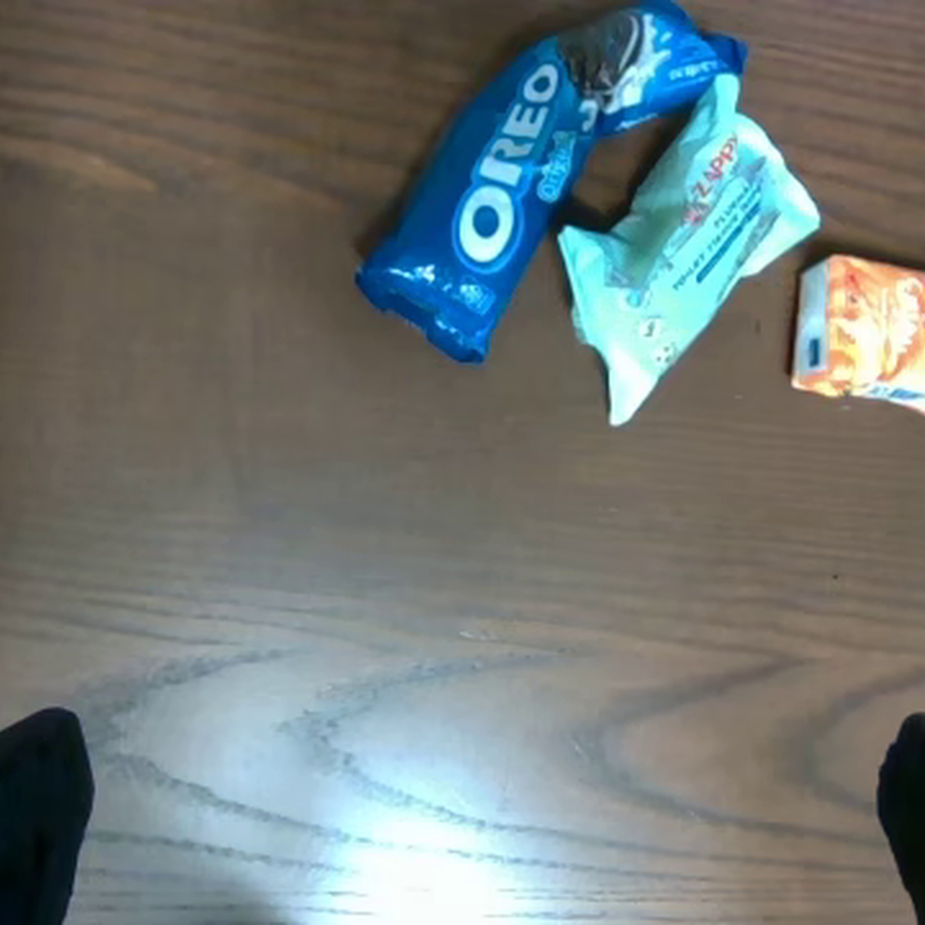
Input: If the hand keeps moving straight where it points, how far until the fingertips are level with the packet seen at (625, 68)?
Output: 281 mm
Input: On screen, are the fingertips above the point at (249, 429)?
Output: no
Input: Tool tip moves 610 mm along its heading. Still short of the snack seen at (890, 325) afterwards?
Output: no
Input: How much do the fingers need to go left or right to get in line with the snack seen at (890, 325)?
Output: right: 170 mm
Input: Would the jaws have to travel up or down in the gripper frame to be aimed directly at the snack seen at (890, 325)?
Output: down
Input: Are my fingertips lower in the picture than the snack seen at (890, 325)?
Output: yes
